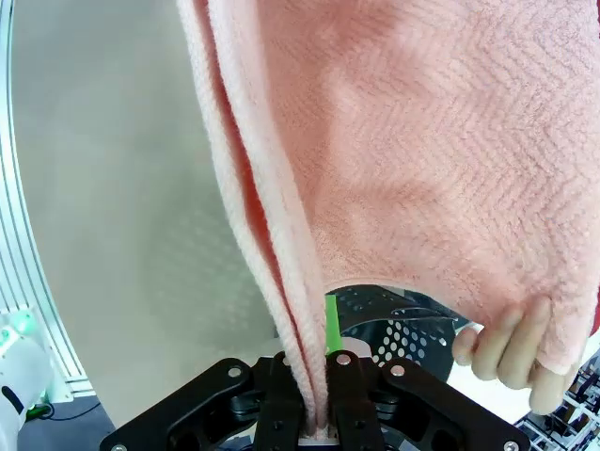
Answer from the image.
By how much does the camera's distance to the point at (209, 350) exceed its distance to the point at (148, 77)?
4.3 in
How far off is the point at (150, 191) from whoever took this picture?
17.7 in
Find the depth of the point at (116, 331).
18.6 in
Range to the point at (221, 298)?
20.2 in
